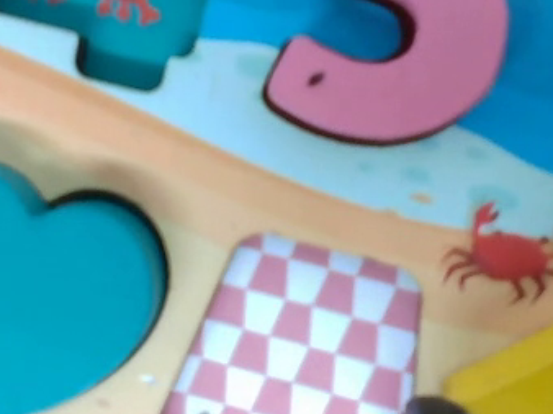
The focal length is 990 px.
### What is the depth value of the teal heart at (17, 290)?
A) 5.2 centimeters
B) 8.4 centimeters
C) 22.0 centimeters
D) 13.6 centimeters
B) 8.4 centimeters

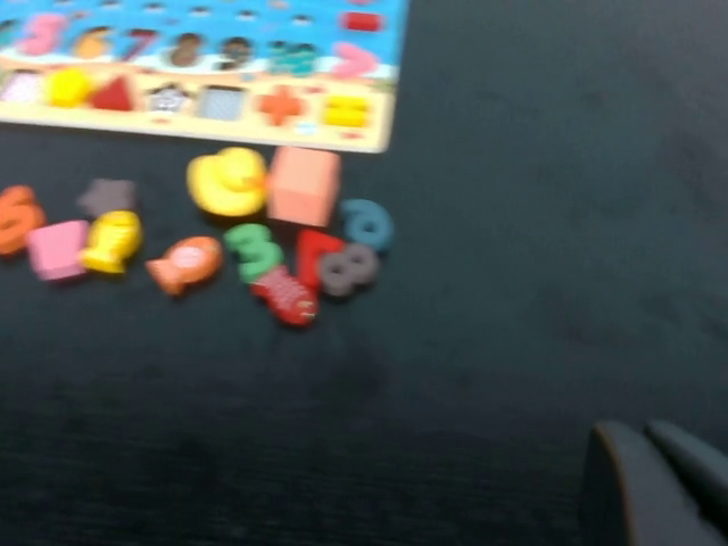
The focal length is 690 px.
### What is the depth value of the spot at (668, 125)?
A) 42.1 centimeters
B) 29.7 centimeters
A) 42.1 centimeters

